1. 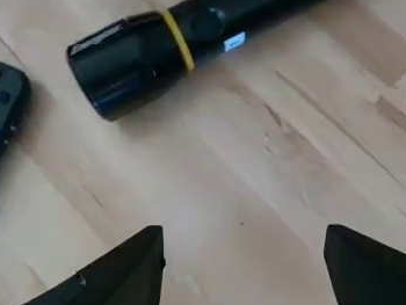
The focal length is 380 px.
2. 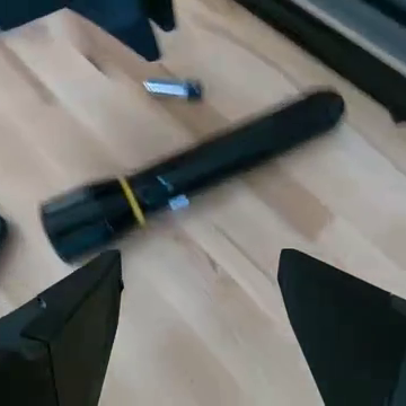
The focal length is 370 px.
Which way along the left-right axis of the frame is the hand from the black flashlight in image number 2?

right

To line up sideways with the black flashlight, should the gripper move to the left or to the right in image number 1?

left

